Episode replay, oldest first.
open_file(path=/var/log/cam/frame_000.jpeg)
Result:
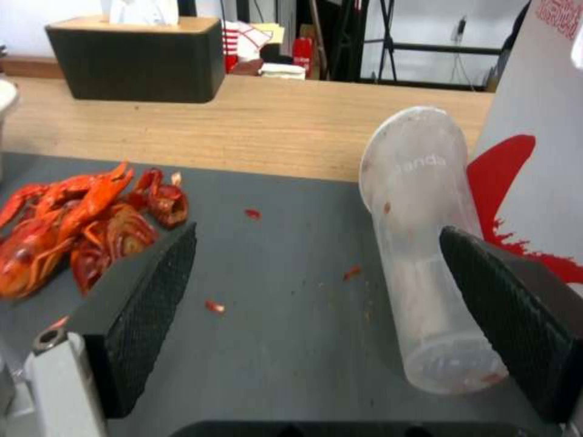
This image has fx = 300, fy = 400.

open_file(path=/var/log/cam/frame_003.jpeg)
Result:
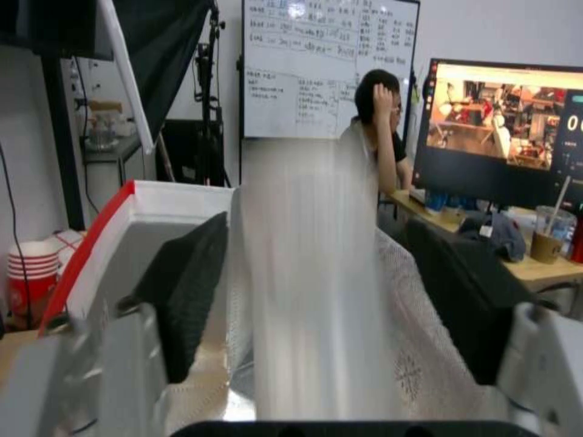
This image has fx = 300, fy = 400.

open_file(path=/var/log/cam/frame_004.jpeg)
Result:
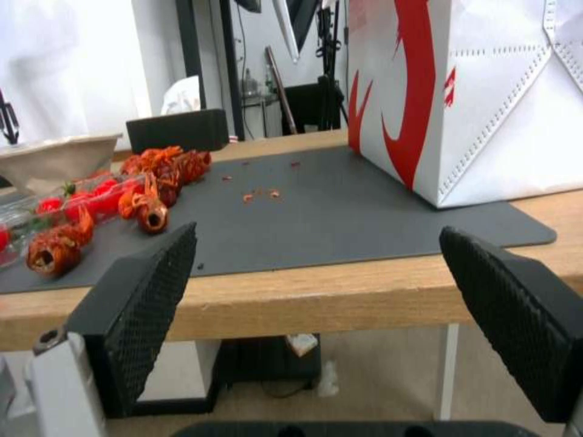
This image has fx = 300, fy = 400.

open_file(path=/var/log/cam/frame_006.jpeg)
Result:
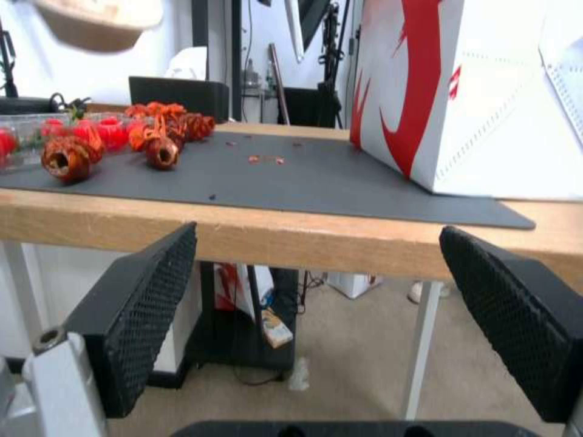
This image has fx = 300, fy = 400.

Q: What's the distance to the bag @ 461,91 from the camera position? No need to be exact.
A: 10 inches
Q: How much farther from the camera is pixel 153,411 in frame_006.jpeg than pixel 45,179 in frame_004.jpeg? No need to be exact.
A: 20 inches
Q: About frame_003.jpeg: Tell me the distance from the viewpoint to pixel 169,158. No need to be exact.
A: 96 inches
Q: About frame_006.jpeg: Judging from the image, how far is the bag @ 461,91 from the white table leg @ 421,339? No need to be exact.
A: 30 inches
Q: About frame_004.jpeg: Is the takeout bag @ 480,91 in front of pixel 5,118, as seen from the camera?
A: yep
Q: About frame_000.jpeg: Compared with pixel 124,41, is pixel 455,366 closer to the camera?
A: yep
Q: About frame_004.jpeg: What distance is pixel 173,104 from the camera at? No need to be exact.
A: 31 inches
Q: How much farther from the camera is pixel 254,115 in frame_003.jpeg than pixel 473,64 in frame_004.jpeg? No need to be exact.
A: 83 inches
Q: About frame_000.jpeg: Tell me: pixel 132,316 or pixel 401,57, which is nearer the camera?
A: pixel 132,316
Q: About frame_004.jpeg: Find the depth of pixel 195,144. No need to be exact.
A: 29 inches
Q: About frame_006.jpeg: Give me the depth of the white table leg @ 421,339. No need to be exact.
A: 35 inches
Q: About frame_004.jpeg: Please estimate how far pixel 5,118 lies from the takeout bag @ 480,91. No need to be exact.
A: 39 inches
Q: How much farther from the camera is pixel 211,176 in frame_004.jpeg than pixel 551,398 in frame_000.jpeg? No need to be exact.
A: 17 inches
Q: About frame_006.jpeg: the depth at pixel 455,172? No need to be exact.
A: 11 inches
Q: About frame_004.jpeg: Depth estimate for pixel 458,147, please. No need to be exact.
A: 10 inches
